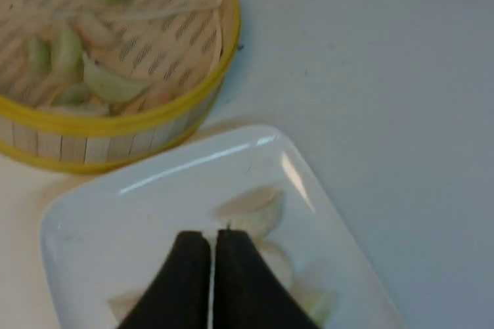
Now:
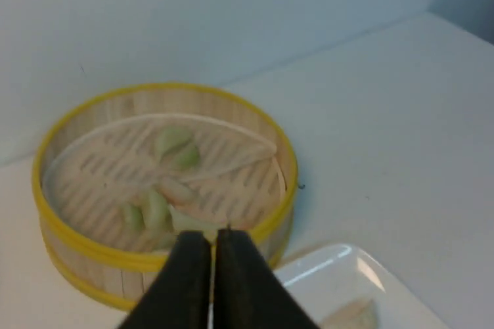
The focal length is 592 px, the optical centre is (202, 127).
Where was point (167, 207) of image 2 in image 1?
[80, 52]
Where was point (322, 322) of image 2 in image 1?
[226, 204]
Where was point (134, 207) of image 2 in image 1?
[41, 42]
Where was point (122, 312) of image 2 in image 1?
[11, 160]
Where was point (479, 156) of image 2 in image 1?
[434, 46]
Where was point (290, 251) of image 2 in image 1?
[210, 121]
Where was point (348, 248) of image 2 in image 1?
[273, 134]
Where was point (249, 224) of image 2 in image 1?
[172, 88]
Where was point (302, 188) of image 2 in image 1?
[240, 49]
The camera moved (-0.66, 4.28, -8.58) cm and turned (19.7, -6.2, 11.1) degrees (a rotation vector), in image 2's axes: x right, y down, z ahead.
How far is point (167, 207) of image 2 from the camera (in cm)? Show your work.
In image 1: (80, 52)
Lens distortion: small
Without the rotation = (80, 52) rotated by (-19.7, 6.2, -11.1) degrees = (152, 276)
Disparity in y = 276 − 207 = 69 px
Pixels from centre = 276 − 127 = 149 px
Depth = (focal length × move down − pixels from centre × move ahead) / disparity = (592 × 4.28 − 149 × (-8.58)) / 69 = (2533.76 − (-1278.42)) / 69 = 3812.18 / 69 = 55.2 cm
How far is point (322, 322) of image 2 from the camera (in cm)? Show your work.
In image 1: (226, 204)
Lens distortion: small
Without the rotation = (226, 204) rotated by (-19.7, 6.2, -11.1) degrees = (335, 417)
Disparity in y = 417 − 322 = 95 px
Pixels from centre = 417 − 127 = 290 px
Depth = (focal length × move down − pixels from centre × move ahead) / disparity = (592 × 4.28 − 290 × (-8.58)) / 95 = (2533.76 − (-2488.2)) / 95 = 5021.96 / 95 = 52.9 cm
